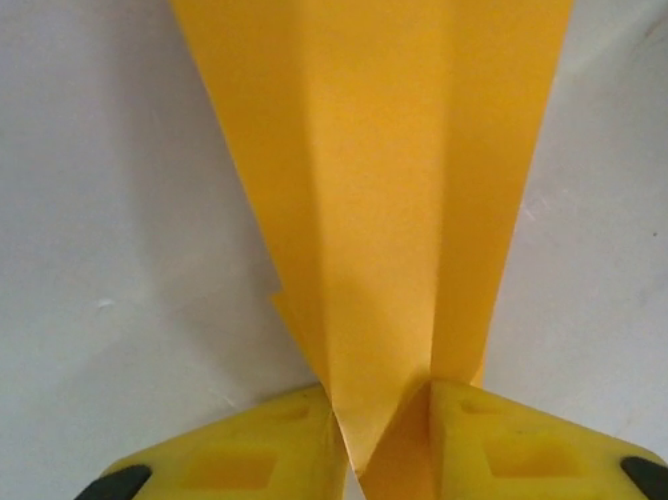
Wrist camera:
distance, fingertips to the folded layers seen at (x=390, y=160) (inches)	1.8
